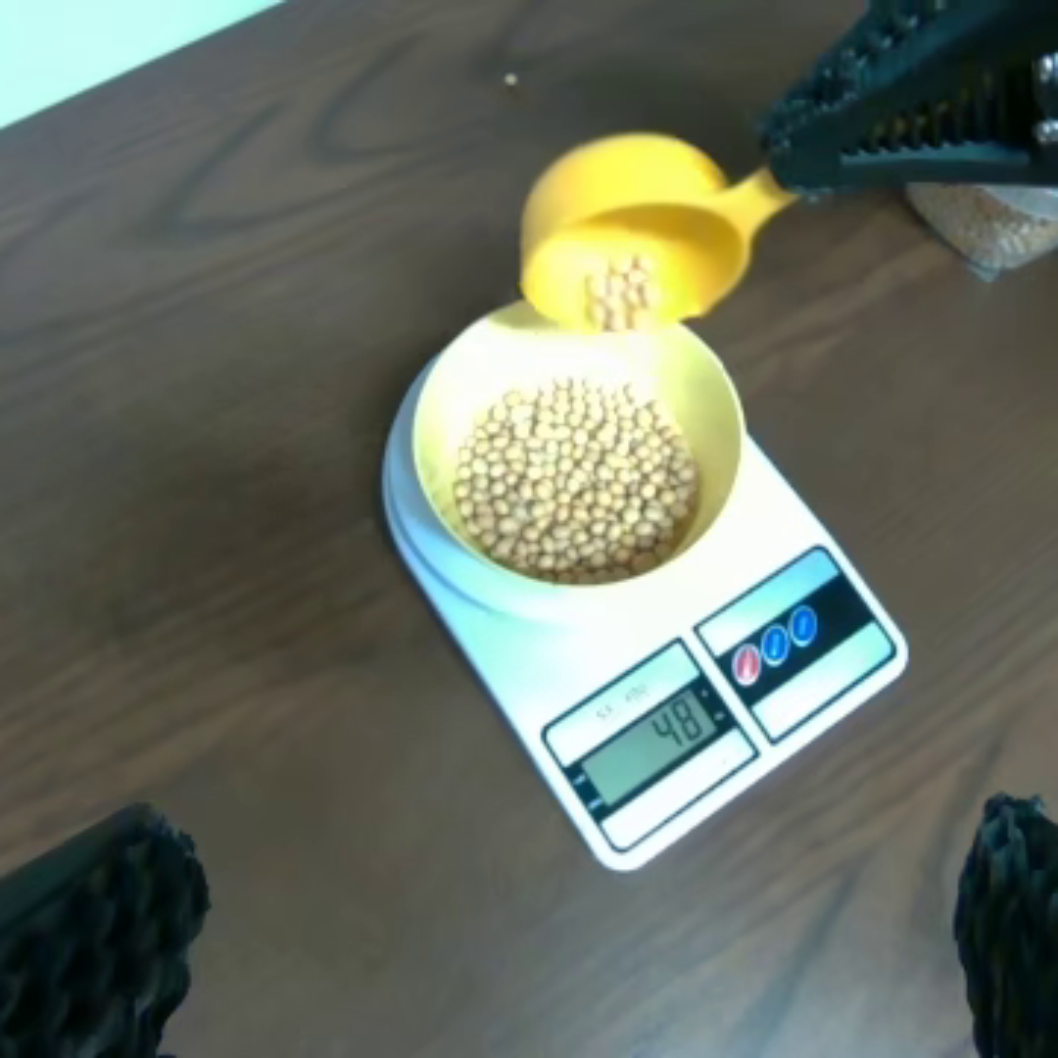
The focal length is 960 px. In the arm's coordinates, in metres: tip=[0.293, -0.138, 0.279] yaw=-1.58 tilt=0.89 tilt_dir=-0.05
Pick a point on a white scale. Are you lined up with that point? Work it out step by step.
White scale: pixel (662, 703)
Going straight down, the gripper lands at: (551, 941)
Offset right in the picture ≈ 0.040 m
Offset up in the picture ≈ 0.085 m
Picture right, in the arm's axes = (cos(yaw), sin(yaw)) = (cos(-1.58), sin(-1.58)) = (-0.009, -1.000)
Picture up, in the arm's axes = (-sin(yaw), cos(yaw)) = (1.000, -0.009)
Move = offset right × picture right + offset up × picture up = 0.040 × (-0.009, -1.000) + 0.085 × (1.000, -0.009) = (0.085, -0.041) m
Goal = tip + move = (0.293, -0.138) + (0.085, -0.041) = (0.378, -0.179) m
Length of the move = √(0.085² + (-0.041)²) = 0.094 m
Lined up (within 0.02 m)? 0.094 ≥ 0.02, so no
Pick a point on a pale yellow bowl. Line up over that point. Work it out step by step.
Pale yellow bowl: pixel (512, 354)
Going straight down, the gripper lands at: (551, 941)
Offset right in the picture ≈ -0.022 m
Offset up in the picture ≈ 0.212 m
Picture right, in the arm's axes = (cos(yaw), sin(yaw)) = (cos(-1.58), sin(-1.58)) = (-0.009, -1.000)
Picture up, in the arm's axes = (-sin(yaw), cos(yaw)) = (1.000, -0.009)
Move = offset right × picture right + offset up × picture up = -0.022 × (-0.009, -1.000) + 0.212 × (1.000, -0.009) = (0.212, 0.020) m
Goal = tip + move = (0.293, -0.138) + (0.212, 0.020) = (0.505, -0.118) m
Length of the move = √(0.212² + 0.020²) = 0.213 m
Lined up before the move (within 0.02 m)? 0.213 ≥ 0.02, so no
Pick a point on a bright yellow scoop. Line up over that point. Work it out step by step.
Bright yellow scoop: pixel (630, 195)
Going straight down, the gripper lands at: (551, 941)
Offset right in the picture ≈ 0.013 m
Offset up in the picture ≈ 0.169 m
Picture right, in the arm's axes = (cos(yaw), sin(yaw)) = (cos(-1.58), sin(-1.58)) = (-0.009, -1.000)
Picture up, in the arm's axes = (-sin(yaw), cos(yaw)) = (1.000, -0.009)
Move = offset right × picture right + offset up × picture up = 0.013 × (-0.009, -1.000) + 0.169 × (1.000, -0.009) = (0.169, -0.015) m
Goal = tip + move = (0.293, -0.138) + (0.169, -0.015) = (0.462, -0.153) m
Length of the move = √(0.169² + (-0.015)²) = 0.170 m
Lined up before the move (within 0.02 m)? 0.170 ≥ 0.02, so no
